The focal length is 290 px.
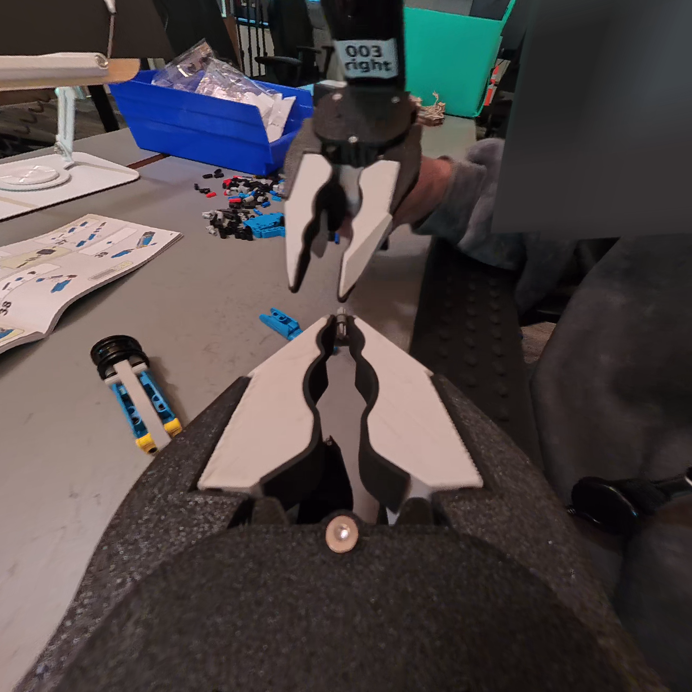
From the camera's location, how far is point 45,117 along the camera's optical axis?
7.498 feet

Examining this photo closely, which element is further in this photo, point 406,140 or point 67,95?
point 67,95

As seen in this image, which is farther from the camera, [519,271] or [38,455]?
[519,271]

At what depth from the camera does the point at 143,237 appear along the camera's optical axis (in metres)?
0.35

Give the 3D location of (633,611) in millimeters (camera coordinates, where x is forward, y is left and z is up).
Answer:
(162, -161, -148)

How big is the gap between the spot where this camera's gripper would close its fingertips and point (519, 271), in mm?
298

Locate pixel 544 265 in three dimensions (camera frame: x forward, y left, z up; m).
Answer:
(0.312, -0.212, 0.087)

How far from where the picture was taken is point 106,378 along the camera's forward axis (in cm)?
19.1

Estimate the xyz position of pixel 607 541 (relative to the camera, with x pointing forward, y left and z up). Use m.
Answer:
(0.183, -0.165, -0.124)

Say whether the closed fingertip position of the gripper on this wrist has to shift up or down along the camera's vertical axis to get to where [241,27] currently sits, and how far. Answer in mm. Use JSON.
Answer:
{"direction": "up", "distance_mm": 3450}

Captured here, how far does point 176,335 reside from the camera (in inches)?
10.02

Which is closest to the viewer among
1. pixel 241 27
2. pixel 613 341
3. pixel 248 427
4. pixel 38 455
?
pixel 248 427

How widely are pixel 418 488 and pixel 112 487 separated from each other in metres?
0.20

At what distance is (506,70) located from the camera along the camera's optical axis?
2.49 metres

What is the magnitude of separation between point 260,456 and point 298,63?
1970 mm

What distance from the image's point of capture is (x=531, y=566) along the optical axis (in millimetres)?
51

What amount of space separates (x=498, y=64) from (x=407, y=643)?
12.923ft

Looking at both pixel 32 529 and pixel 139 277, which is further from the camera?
pixel 139 277

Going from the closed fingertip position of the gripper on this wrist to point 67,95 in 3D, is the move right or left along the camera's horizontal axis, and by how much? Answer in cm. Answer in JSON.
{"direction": "left", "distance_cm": 36.1}

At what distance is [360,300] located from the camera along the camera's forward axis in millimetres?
313

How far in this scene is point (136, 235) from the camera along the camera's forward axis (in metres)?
0.35

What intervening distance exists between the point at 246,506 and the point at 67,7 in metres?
0.57

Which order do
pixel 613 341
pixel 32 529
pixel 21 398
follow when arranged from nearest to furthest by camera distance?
pixel 32 529, pixel 21 398, pixel 613 341

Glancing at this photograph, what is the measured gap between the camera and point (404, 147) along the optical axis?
20.1cm

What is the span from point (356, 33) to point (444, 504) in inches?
9.81

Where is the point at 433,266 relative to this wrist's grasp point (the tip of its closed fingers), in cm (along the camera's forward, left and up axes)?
(19.1, -10.4, 7.9)

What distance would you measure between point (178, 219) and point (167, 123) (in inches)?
9.80
